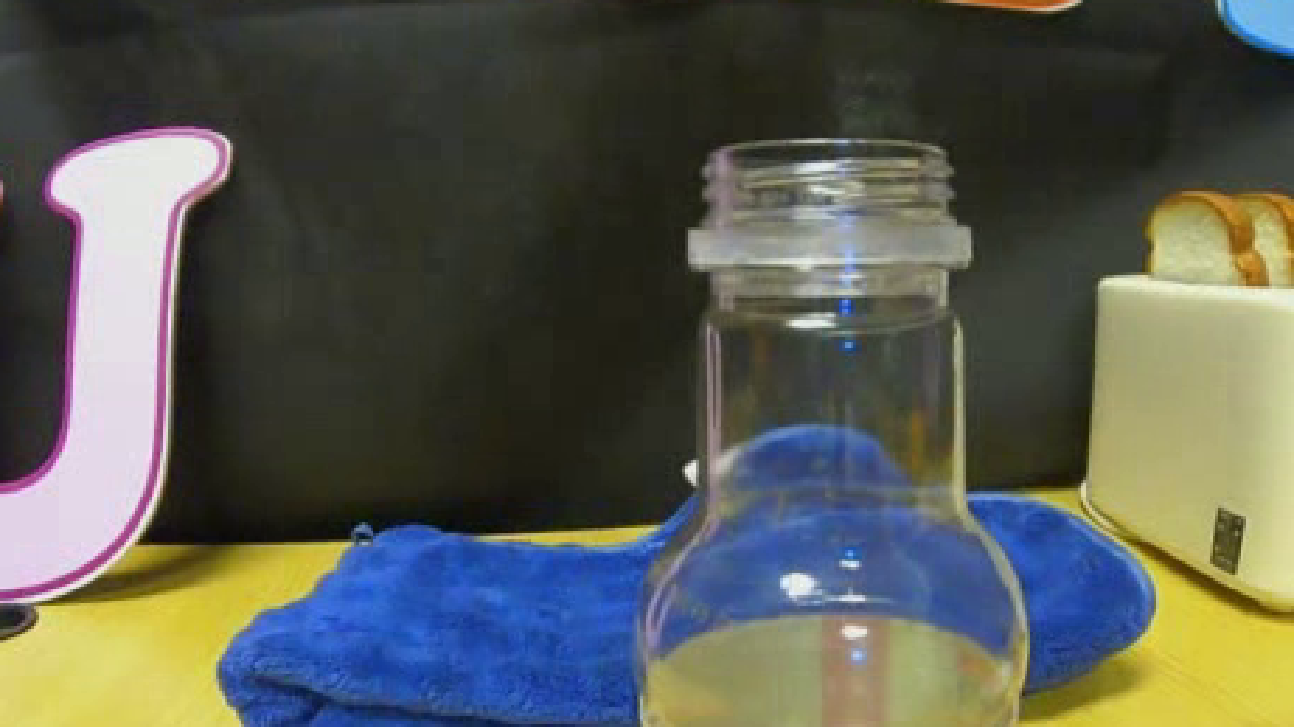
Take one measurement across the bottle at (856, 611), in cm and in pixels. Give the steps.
Real size ≈ 5.3 cm
Edges: (641, 611), (1023, 611)
Apparent size = 1023 - 641 = 382 px
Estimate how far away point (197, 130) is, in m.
0.465
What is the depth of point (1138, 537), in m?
0.530
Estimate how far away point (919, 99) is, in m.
0.556
